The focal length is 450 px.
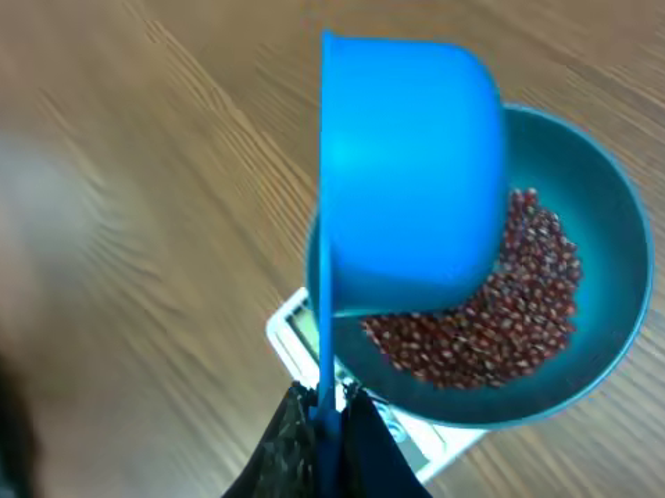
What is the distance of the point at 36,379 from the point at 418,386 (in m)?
0.393

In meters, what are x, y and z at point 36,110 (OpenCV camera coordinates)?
(-0.375, -0.177, 0.572)

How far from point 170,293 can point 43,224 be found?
8.21 inches

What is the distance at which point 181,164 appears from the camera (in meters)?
0.452

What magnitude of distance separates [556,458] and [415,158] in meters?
0.257

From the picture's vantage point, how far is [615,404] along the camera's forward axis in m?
0.267

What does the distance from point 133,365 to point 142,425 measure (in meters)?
0.053

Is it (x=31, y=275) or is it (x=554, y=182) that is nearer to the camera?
(x=554, y=182)

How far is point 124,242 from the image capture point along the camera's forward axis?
45.2cm

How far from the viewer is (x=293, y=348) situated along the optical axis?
0.337 m

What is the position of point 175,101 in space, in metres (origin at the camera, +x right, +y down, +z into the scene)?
(-0.167, -0.157, 0.480)

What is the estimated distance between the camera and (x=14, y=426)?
43.7cm

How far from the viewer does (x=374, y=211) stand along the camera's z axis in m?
0.097

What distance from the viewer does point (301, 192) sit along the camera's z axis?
0.391m

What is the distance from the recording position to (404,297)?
107 millimetres

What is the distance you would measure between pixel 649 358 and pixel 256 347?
273 millimetres

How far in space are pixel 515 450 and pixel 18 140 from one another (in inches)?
25.27

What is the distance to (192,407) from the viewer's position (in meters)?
0.372

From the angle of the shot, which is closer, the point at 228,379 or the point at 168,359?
the point at 228,379

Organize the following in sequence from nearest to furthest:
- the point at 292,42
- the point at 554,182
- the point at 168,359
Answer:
1. the point at 554,182
2. the point at 168,359
3. the point at 292,42

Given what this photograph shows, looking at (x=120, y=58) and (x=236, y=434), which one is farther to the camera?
(x=120, y=58)

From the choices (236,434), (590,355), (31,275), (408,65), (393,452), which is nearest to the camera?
(393,452)

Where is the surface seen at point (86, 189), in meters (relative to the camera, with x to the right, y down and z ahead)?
(-0.269, -0.066, 0.495)
